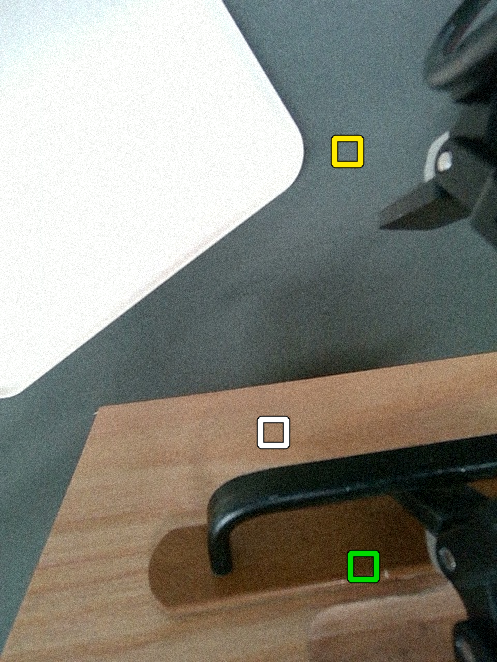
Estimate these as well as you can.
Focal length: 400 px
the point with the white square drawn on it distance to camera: 0.21 meters
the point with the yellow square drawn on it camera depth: 0.34 meters
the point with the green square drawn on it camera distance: 0.13 meters
